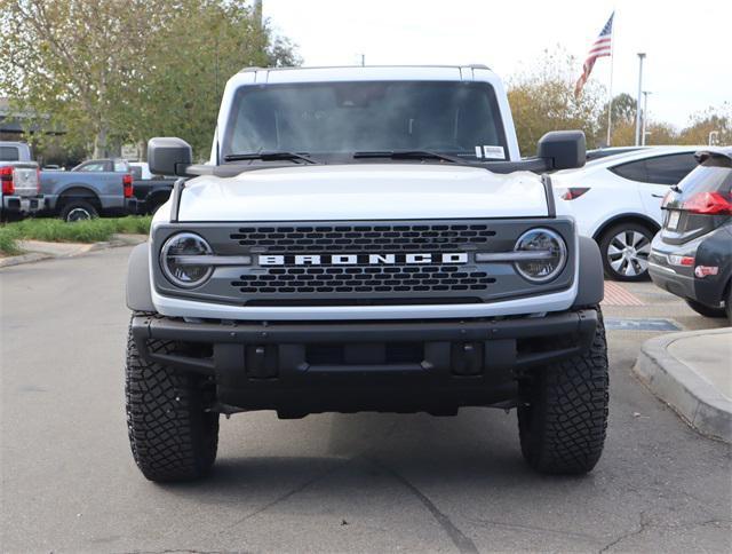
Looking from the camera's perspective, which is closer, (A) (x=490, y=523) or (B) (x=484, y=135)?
(A) (x=490, y=523)

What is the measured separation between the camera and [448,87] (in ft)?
21.2

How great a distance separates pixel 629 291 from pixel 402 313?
28.3 ft

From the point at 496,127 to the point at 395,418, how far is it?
1.79 m

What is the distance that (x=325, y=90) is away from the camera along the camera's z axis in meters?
6.44

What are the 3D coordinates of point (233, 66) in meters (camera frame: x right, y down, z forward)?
(-4.72, -7.50, 39.44)

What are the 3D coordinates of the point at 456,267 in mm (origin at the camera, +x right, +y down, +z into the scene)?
(375, -40, 4555)

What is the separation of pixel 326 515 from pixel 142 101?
30.8m

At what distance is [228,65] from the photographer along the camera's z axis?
127ft

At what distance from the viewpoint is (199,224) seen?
4.57m

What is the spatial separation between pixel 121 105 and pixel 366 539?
31058 mm

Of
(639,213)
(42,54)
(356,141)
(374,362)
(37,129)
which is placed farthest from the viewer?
(37,129)

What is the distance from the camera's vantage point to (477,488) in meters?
5.04

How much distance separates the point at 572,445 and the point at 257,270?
64.2 inches

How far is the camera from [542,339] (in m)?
4.71

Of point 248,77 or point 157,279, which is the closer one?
point 157,279

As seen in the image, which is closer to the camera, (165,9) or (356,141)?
(356,141)

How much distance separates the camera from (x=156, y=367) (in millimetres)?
4816

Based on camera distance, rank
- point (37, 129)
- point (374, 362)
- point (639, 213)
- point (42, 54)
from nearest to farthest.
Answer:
point (374, 362) → point (639, 213) → point (42, 54) → point (37, 129)

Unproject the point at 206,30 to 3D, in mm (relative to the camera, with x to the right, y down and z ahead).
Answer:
(-5686, -8784, 39344)

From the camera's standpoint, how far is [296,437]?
19.9 feet

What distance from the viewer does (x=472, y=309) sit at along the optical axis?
14.8ft

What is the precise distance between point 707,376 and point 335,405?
3.12 meters
